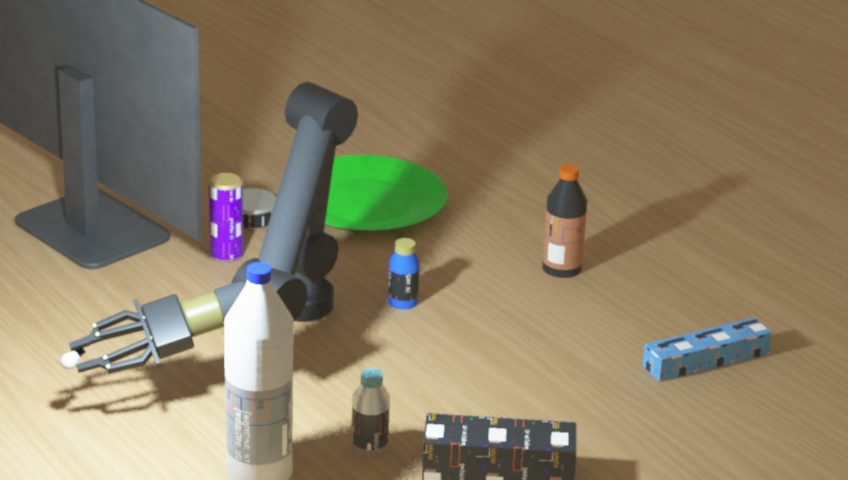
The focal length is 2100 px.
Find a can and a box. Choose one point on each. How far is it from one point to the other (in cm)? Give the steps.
Can: at (226, 217), depth ≈ 325.4 cm
Box: at (706, 349), depth ≈ 305.0 cm
Gap in the image plane ≈ 74.1 cm
Depth gap = 325.4 - 305.0 = 20.4 cm
Total distance = sqrt(gap in the image plane^2 + depth gap^2) = sqrt(74.1^2 + 20.4^2) = 76.9 cm
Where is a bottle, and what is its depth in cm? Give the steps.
Position in the image: (565, 226)
Opposite edges: (560, 277), (570, 164)
Size in pixels = sqrt((570 - 560)^2 + (277 - 164)^2) = 113 px
Real size ≈ 18.4 cm
Depth = focal length * real size / size in pixels = 2100 * 18.4 / 113 = 341.9 cm
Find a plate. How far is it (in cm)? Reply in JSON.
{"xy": [381, 193], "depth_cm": 351.0}
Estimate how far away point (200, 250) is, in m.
3.326
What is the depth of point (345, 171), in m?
3.563
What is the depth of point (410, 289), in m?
3.175
